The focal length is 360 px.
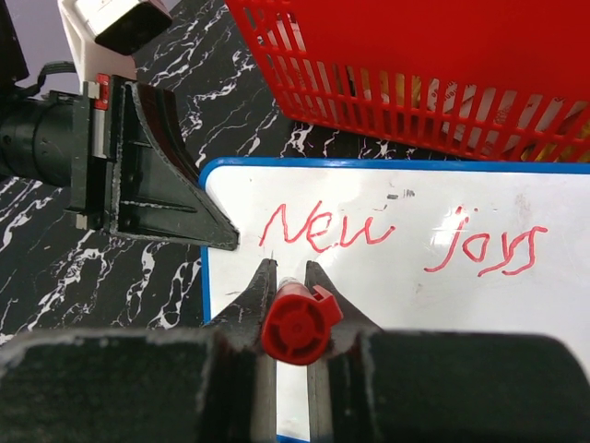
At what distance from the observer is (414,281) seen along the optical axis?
22.5cm

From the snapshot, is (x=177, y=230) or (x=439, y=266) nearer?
(x=439, y=266)

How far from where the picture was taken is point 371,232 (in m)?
0.226

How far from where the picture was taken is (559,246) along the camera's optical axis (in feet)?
0.652

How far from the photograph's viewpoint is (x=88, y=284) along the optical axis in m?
0.404

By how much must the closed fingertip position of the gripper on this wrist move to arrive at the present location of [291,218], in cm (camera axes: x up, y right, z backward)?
(2.4, -0.3, -9.0)

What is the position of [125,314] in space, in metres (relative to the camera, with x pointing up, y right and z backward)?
(-0.093, -0.181, -0.377)

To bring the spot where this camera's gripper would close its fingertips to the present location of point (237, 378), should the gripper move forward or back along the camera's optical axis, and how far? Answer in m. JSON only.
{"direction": "back", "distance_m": 0.102}

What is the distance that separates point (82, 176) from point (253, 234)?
0.112 metres

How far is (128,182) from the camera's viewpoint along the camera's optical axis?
0.235 metres

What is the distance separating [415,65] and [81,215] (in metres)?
0.274

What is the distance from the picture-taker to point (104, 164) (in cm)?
23.0

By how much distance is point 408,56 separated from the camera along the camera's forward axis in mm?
292

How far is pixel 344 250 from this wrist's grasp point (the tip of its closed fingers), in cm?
8.9

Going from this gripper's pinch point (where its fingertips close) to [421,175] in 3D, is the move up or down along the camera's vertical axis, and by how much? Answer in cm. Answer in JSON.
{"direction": "up", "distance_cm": 4.9}

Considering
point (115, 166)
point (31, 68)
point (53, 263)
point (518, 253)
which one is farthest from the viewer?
point (31, 68)

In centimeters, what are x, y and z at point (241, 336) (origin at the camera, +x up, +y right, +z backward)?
(-2.3, -1.2, -7.6)

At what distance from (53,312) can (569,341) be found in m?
0.468

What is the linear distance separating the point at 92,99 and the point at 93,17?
4.6 cm

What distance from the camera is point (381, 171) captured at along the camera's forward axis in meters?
0.219

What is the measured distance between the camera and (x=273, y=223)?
9.56 inches

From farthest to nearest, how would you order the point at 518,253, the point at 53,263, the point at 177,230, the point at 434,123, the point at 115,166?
1. the point at 53,263
2. the point at 434,123
3. the point at 177,230
4. the point at 115,166
5. the point at 518,253

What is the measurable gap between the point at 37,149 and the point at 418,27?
277mm

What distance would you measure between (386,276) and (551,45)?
0.187m

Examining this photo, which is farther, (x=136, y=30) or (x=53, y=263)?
(x=53, y=263)

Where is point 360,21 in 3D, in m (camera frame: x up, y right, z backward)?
(0.160, 0.049, -0.281)

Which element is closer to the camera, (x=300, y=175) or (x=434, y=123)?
(x=300, y=175)
